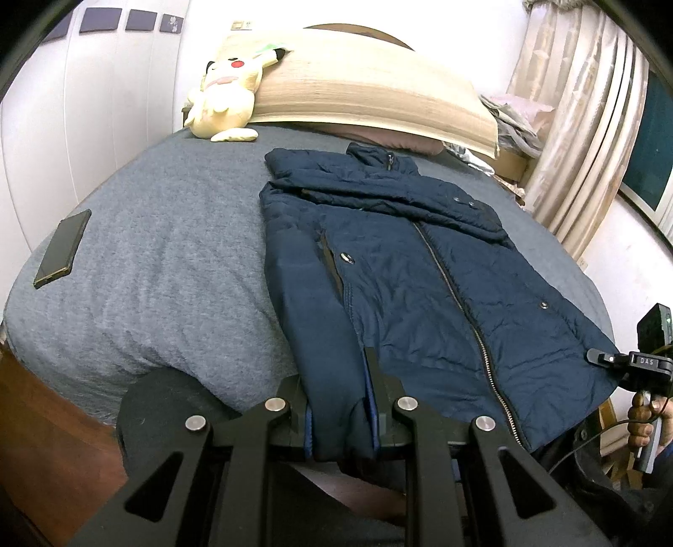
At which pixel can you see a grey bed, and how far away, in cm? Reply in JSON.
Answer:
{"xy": [160, 253], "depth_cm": 19.6}

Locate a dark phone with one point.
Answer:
[63,248]

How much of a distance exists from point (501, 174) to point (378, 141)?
1.110m

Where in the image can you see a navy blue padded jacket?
(421,274)

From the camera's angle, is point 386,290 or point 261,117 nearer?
point 386,290

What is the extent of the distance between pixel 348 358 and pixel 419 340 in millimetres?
113

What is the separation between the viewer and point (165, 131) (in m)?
1.307

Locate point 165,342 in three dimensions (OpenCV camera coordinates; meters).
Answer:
(-0.114, 0.037, 0.145)

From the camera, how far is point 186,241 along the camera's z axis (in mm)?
216

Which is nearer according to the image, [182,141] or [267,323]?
[267,323]

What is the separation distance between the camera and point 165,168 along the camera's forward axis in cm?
36.0

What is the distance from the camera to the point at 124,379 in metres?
0.137

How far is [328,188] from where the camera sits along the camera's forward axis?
1.025 ft

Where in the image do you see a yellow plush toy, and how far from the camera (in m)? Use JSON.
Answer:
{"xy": [227, 101], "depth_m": 0.450}

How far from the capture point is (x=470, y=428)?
65mm

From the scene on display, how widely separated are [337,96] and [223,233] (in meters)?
0.659

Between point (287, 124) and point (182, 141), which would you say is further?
point (287, 124)

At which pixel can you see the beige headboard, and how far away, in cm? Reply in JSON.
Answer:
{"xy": [379, 97], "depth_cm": 61.9}

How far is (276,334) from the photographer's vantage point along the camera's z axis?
0.175 meters

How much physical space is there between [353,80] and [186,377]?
2.702ft

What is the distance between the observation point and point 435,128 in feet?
2.251

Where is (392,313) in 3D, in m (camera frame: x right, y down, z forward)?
(0.048, 0.020, 0.208)
